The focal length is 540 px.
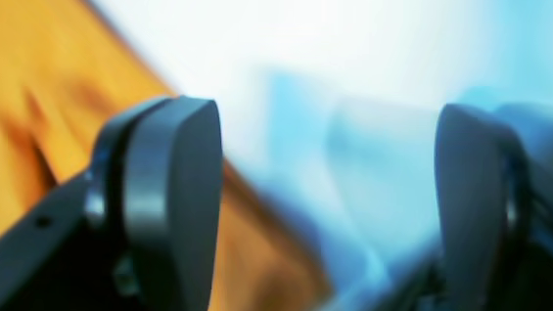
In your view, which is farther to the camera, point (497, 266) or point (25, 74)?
point (25, 74)

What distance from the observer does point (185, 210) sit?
0.09 metres

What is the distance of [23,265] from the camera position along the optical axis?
72mm

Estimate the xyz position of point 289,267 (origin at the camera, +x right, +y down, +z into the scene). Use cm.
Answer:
(0.4, 3.5, 16.3)

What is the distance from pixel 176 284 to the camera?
8.8cm

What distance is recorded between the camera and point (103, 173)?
84 mm

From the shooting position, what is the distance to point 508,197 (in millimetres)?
77

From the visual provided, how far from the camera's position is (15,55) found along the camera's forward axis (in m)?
0.19

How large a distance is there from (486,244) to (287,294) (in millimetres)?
95

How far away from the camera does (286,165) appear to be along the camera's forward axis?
15.4 centimetres

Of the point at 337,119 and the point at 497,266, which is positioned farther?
the point at 337,119

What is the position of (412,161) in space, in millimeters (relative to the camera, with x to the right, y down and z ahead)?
(35, 2, 135)

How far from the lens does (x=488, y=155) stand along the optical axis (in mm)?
84

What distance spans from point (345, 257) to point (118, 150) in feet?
0.28

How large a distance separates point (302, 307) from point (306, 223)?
30mm

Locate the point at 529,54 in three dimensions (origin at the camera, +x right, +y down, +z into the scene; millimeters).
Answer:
(56, -22, 115)

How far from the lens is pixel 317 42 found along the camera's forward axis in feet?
0.46

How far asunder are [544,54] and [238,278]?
0.11 metres

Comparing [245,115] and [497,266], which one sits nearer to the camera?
[497,266]

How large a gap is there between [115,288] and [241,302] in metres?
0.09

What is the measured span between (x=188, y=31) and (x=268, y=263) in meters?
0.07
